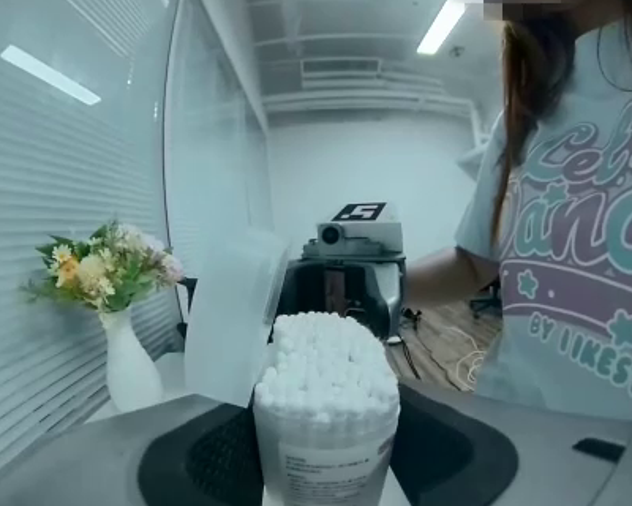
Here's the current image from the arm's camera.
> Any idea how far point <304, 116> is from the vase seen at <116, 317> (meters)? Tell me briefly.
Straight-line distance, point <304, 116> to the vase seen at <116, 317>: 3.15 metres.
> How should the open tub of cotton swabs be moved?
Keep it upright and grip it gently so the swabs don't spill.
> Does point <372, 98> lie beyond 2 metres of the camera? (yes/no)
Yes.
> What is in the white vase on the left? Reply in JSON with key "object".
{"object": "flowers"}
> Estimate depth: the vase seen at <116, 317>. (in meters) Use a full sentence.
The range from the camera to the vase seen at <116, 317> is 0.32 metres.
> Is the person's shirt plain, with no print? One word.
No
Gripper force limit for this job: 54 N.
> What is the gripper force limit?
54 N
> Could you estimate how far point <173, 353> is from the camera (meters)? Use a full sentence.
The distance from the camera to point <173, 353> comes out to 0.59 metres.
